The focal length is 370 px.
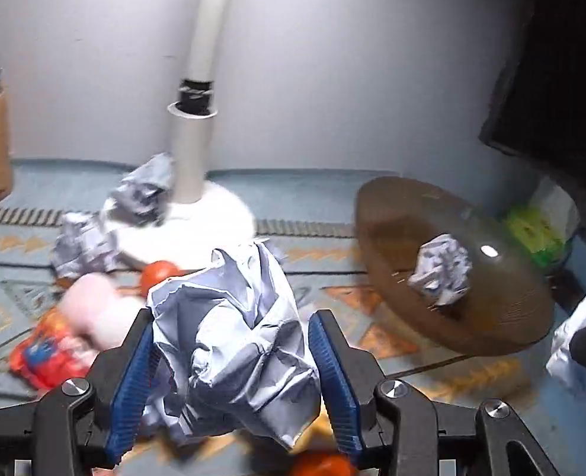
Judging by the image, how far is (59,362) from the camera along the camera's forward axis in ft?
0.62

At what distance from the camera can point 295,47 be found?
1.278 feet

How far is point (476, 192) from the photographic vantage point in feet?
2.13

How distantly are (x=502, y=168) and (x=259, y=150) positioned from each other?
0.50m

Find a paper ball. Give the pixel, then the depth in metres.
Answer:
(237, 350), 0.095 metres

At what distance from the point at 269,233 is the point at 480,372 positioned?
28.3 cm

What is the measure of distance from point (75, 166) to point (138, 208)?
156mm

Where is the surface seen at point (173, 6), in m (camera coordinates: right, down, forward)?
(-0.118, -0.248, 0.315)

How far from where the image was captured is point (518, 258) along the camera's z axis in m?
0.42

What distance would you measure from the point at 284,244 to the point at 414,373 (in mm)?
196

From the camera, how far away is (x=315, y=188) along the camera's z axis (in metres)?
0.51

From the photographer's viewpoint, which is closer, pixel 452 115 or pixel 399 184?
pixel 399 184

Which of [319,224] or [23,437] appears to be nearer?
[23,437]

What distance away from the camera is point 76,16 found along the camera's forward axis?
0.927 ft

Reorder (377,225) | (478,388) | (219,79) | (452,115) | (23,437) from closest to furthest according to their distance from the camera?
(23,437) → (478,388) → (219,79) → (377,225) → (452,115)

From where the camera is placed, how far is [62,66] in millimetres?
310

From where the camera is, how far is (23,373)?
0.604 ft

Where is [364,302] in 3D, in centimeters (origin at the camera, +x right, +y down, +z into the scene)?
(7.4, 6.6, 36.7)
